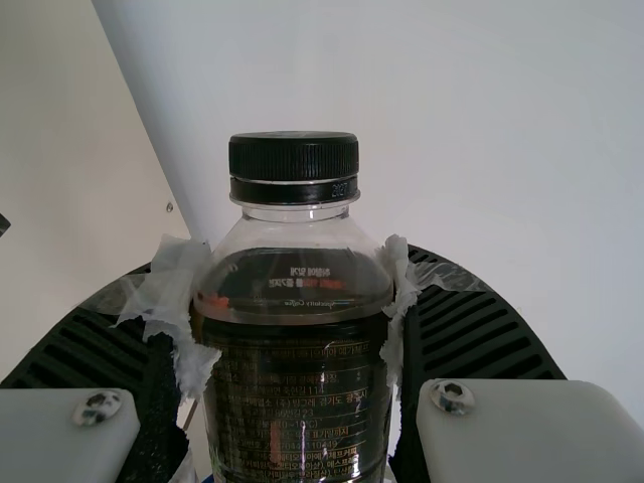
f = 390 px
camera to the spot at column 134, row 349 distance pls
Around 3.3 inches.
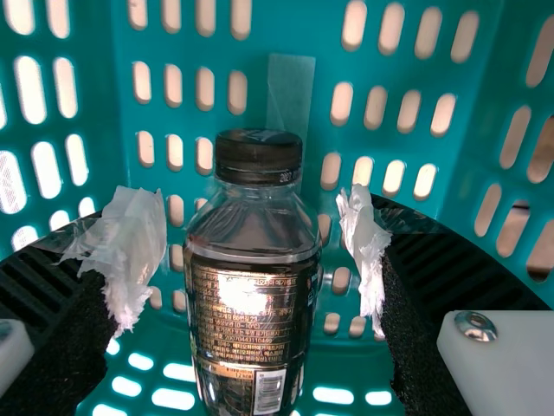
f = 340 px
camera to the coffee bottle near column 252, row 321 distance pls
Around 6.0 inches.
